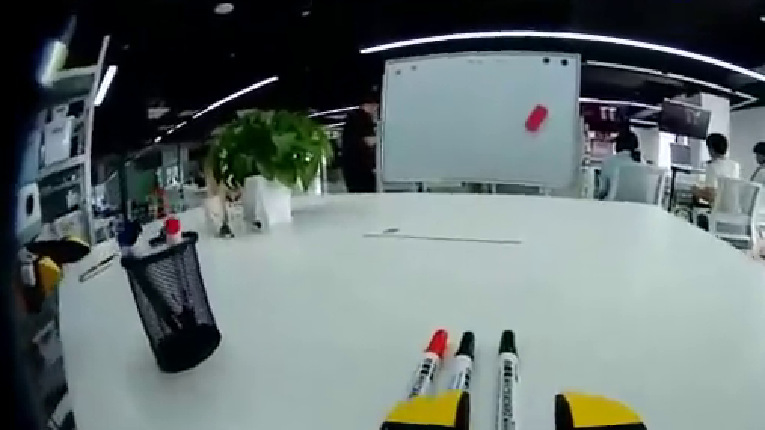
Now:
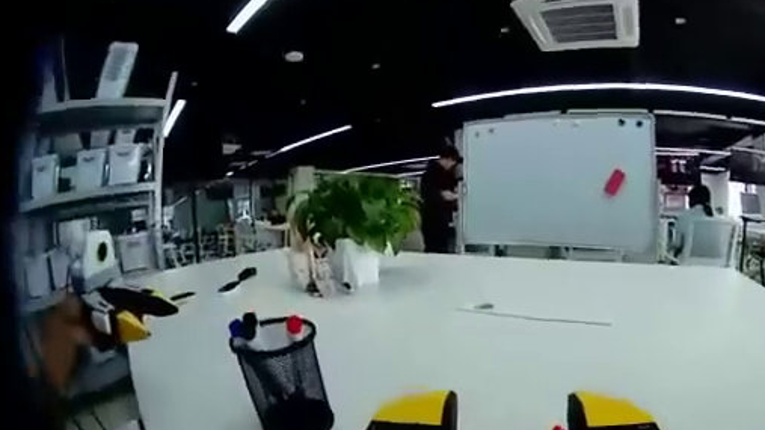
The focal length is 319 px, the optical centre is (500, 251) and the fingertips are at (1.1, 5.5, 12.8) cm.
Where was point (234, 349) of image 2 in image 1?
[123, 263]
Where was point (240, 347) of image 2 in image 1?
[125, 257]
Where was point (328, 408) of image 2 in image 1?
[216, 330]
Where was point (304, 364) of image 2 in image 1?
[186, 276]
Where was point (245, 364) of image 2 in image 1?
[133, 280]
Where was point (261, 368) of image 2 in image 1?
[145, 281]
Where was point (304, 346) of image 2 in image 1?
[183, 251]
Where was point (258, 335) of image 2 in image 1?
[140, 241]
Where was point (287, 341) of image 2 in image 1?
[166, 245]
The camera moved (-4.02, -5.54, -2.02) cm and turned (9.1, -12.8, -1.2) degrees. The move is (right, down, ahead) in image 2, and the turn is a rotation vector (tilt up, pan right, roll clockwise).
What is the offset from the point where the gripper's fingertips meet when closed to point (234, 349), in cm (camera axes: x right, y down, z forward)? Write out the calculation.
Same point in image 1: (123, 263)
Lens distortion: too large to triangulate
Depth ≈ 18.5 cm
Right of the camera ≈ -21.9 cm
Down from the camera ≈ 8.1 cm
From the fingertips = (right, down, depth) − fingertips = (-21.9, 8.1, 18.5) − (1.1, 5.5, 12.8) = (-23.0, 2.6, 5.7) cm
Between the fingers? no
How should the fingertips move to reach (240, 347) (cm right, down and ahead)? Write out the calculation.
Same point in image 1: (125, 257)
Lens distortion: too large to triangulate
Depth ≈ 18.3 cm
Right of the camera ≈ -20.8 cm
Down from the camera ≈ 7.7 cm
From the fingertips = (right, down, depth) − fingertips = (-20.8, 7.7, 18.3) − (1.1, 5.5, 12.8) = (-21.9, 2.2, 5.5) cm
Between the fingers? no
